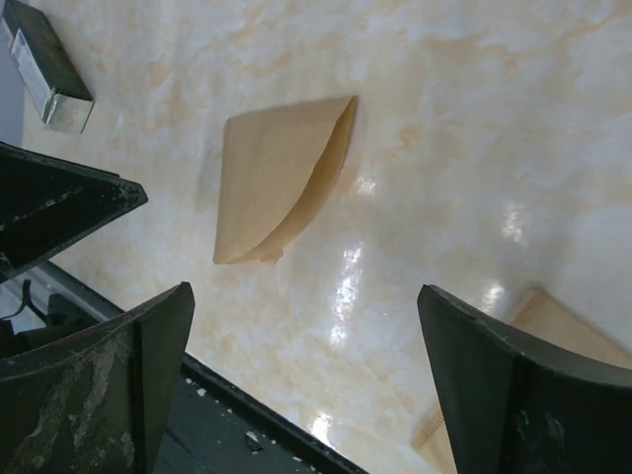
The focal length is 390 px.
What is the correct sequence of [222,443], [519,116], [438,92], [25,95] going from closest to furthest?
[519,116], [438,92], [222,443], [25,95]

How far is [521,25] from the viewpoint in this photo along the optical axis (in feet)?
0.607

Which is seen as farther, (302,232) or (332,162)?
(302,232)

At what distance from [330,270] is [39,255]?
162mm

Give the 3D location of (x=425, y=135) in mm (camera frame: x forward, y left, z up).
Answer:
(215, -61, 58)

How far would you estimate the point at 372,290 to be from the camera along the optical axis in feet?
0.776

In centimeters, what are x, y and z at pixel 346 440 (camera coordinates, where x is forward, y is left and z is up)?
(25.1, -2.0, -13.1)

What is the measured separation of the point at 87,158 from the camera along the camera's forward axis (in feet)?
1.445

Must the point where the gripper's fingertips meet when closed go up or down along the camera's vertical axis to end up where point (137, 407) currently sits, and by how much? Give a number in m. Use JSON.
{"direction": "down", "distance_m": 0.024}

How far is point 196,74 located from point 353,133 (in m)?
0.167

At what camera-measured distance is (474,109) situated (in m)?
0.199

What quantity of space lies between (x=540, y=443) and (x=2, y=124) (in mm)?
742

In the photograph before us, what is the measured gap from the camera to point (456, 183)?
0.675 ft

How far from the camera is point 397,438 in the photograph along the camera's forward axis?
0.754ft

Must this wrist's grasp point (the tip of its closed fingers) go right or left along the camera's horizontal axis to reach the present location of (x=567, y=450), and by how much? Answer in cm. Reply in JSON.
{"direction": "right", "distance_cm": 4.7}

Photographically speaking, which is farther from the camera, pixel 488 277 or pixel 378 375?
pixel 378 375

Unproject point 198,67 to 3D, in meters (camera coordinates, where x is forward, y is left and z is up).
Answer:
(0.323, 0.098, 0.145)

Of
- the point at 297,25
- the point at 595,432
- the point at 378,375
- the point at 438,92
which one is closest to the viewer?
the point at 595,432

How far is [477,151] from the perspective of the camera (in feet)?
0.652

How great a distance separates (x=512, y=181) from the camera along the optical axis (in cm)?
19.0

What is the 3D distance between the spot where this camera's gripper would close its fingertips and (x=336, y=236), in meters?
0.105

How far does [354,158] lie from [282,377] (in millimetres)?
163

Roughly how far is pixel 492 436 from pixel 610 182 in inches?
5.40

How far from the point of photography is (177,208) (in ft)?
1.135

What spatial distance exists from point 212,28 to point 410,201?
22.3cm

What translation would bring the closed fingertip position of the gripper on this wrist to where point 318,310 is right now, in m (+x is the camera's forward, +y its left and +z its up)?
(0.111, -0.005, -0.027)
